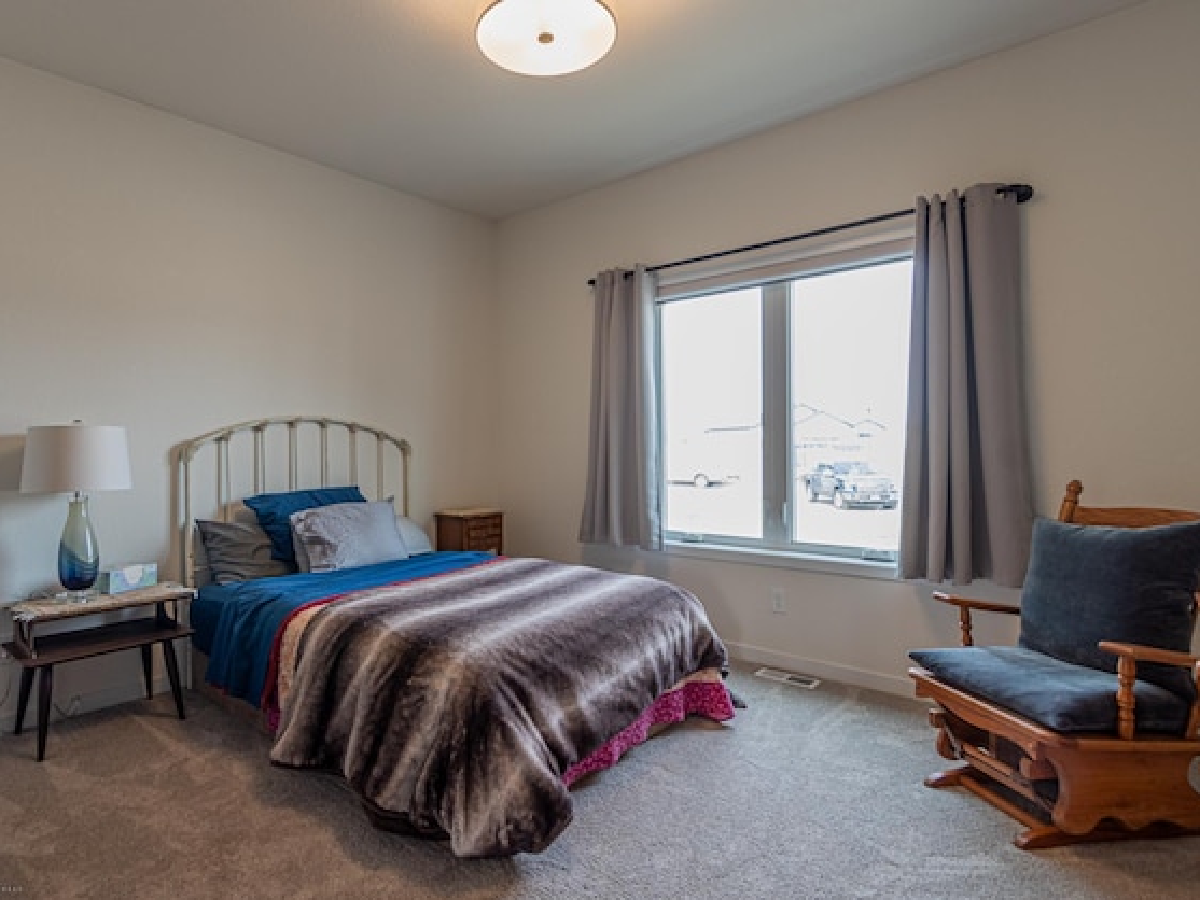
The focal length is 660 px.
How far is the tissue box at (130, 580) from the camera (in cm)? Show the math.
Edges: (96, 583), (158, 572)
Physical size ~ 27.6 cm
Size in pixels = sqrt((158 - 96)**2 + (583 - 572)**2) = 63 px
Depth = focal length * physical size / size in pixels = 660 * 27.6 / 63 = 289.1 cm
